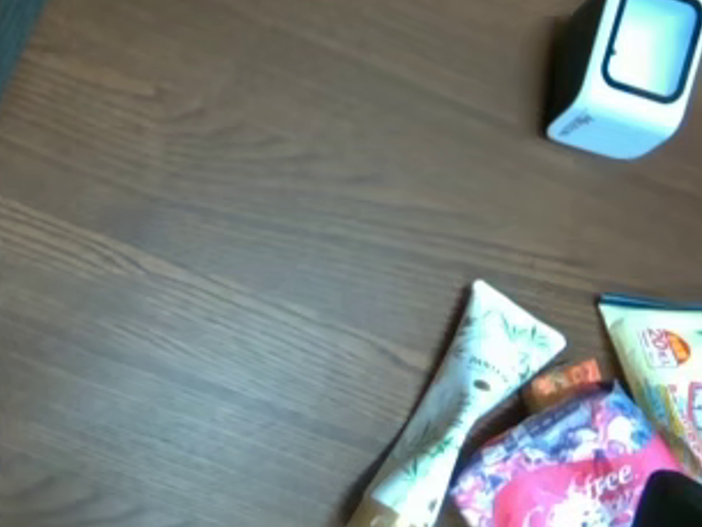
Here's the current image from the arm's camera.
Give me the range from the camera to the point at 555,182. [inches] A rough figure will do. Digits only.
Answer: 26
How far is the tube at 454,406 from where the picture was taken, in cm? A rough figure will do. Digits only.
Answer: 53
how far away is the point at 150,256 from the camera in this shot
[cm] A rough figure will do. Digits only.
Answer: 52
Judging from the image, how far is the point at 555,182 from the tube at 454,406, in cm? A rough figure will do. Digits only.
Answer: 23
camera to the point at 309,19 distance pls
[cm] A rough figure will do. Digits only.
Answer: 60
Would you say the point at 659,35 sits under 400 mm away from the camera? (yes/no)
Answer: no
